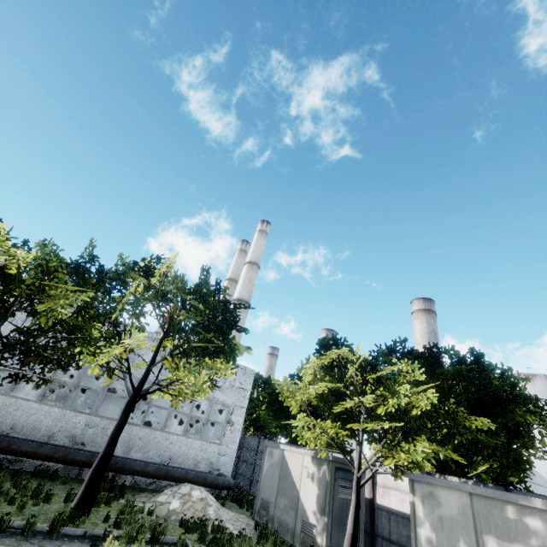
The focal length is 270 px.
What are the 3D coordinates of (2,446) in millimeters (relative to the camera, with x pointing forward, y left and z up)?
(11469, 11379, -7258)

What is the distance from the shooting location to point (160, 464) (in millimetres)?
15039

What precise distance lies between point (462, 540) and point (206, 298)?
10.8 m

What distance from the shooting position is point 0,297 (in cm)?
920

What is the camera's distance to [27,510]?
8.77 meters

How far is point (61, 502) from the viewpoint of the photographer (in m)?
10.2

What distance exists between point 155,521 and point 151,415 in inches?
715

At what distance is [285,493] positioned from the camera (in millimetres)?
12930

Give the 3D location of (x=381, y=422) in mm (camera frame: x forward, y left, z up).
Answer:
(9031, -3570, -4925)

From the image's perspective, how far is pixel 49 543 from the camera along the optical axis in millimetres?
7156

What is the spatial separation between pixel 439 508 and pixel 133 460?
14.2 meters

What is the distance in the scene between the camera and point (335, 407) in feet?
30.5

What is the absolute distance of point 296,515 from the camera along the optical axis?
11859 millimetres

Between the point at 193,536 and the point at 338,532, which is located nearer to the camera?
the point at 193,536

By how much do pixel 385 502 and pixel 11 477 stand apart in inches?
631

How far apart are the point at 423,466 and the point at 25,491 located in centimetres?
1362

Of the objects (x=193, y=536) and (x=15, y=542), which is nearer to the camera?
(x=15, y=542)

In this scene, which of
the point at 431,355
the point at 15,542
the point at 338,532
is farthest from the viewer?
the point at 431,355

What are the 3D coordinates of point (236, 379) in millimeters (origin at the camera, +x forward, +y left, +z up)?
(20156, 2740, -7779)

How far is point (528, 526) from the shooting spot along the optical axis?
20.9ft

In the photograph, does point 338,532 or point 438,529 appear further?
point 338,532

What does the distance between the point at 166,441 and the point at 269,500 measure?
22.9 feet

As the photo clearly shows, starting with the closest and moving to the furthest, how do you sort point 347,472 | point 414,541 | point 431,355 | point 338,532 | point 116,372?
point 414,541
point 338,532
point 347,472
point 116,372
point 431,355
